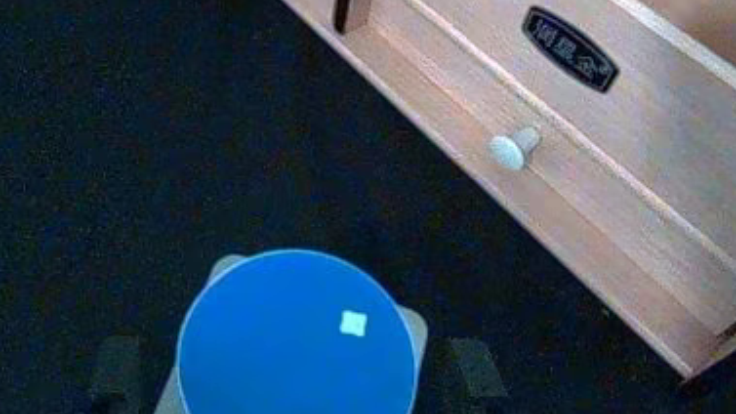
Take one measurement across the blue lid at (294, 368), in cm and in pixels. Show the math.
Actual size ≈ 5.2 cm
Edge pixels: (178, 368), (414, 368)
Size in the image = 414 - 178 = 236 px
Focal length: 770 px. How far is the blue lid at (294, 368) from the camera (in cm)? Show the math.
Distance from the camera = focal length * actual size / size in the image = 770 * 5.2 / 236 = 17.0 cm
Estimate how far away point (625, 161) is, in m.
0.21
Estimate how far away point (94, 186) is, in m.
0.26
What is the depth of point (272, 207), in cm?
25.6
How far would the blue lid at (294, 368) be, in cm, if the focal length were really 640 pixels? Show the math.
Distance from the camera = focal length * actual size / size in the image = 640 * 5.2 / 236 = 14.1 cm
